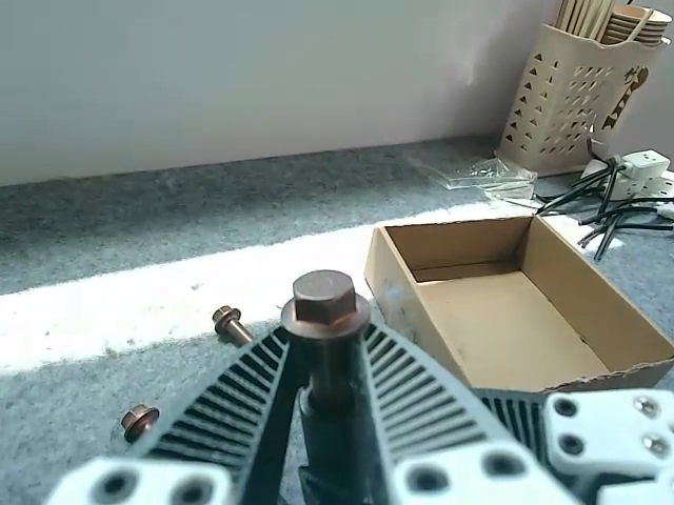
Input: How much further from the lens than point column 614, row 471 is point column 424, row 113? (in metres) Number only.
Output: 0.477
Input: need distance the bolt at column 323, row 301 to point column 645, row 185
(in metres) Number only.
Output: 0.582
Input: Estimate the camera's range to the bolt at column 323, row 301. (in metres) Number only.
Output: 0.110
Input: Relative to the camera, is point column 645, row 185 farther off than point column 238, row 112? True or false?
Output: True.
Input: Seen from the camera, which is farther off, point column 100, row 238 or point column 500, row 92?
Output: point column 500, row 92
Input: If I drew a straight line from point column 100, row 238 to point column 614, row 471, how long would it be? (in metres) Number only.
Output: 0.370
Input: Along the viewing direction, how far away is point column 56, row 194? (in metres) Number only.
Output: 0.412
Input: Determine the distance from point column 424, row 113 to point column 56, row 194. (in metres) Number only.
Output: 0.407
